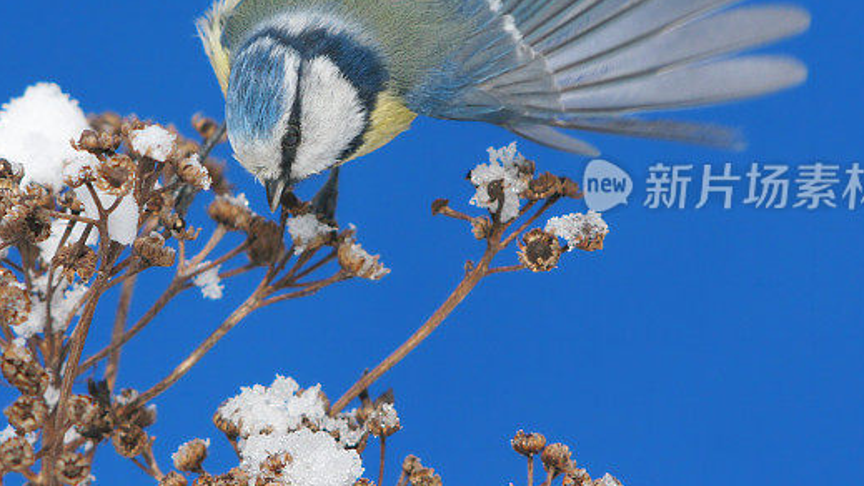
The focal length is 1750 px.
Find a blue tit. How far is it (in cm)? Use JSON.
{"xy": [493, 32], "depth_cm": 27.1}
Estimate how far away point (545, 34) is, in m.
0.257
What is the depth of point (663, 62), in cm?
23.0
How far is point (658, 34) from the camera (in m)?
0.232
